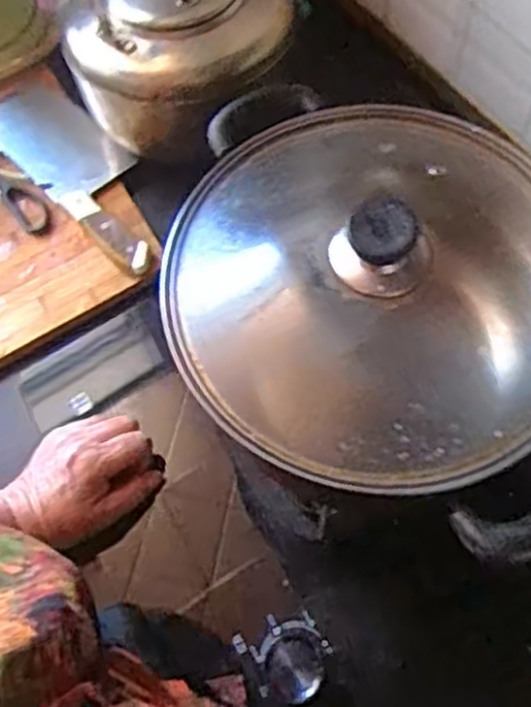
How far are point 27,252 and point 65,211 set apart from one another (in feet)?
0.19

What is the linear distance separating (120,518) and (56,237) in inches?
11.75

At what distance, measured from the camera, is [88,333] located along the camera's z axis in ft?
2.43

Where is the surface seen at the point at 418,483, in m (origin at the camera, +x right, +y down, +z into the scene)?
(0.087, 0.069, 0.438)

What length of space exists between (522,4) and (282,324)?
367 millimetres

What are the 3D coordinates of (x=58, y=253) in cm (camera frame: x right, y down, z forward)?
(-21.4, -10.8, 75.6)

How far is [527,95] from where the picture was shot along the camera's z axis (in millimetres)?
691

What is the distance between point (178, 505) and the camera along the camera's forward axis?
237.1 centimetres

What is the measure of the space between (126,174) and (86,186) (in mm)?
46

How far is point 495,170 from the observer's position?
516mm

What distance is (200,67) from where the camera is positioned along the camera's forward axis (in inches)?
26.64

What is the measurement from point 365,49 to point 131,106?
12.38 inches

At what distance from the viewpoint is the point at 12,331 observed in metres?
0.72

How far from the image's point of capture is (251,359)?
0.70 m

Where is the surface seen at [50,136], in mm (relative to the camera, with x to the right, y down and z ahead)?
(-248, -253, 817)

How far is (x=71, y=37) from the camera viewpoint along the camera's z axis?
0.71 meters

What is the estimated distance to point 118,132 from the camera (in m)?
0.75

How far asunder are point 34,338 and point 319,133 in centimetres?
35.3
